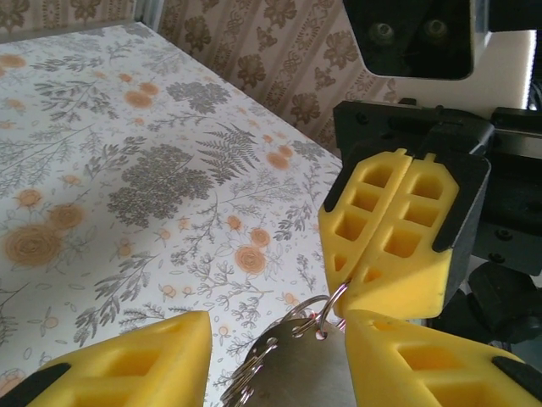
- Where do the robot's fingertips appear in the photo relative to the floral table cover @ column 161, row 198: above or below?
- below
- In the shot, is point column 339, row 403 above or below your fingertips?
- below
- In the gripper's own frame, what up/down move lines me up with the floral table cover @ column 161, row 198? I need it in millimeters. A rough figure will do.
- down 98 mm
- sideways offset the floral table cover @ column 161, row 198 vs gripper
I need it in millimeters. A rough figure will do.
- left 140 mm
